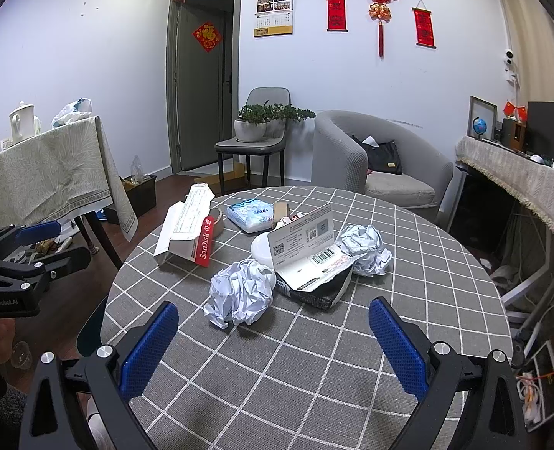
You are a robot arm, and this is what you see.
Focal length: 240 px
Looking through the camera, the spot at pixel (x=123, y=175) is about 1786 millimeters away.
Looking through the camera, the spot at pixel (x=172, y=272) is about 236 millimeters away.
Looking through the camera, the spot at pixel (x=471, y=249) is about 1199 millimeters away.
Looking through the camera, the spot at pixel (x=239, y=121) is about 1428 millimeters away.
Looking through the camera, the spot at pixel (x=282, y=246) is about 214 millimeters away.
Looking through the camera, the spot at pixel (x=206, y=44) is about 1990 millimeters away.
